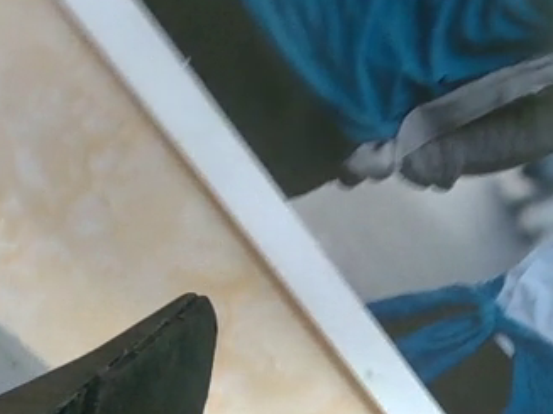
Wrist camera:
The camera sees pixel x=212, y=61 at a depth of 202mm.
The camera sees pixel x=479, y=298 at a depth of 210mm.
Measured from the camera, pixel x=104, y=19 is 206mm away.
Looking through the camera, pixel x=102, y=203 is about 232mm away.
The distance between the camera and pixel x=482, y=338 comes out to 215mm.
Pixel x=315, y=112 sits 200mm from the camera.
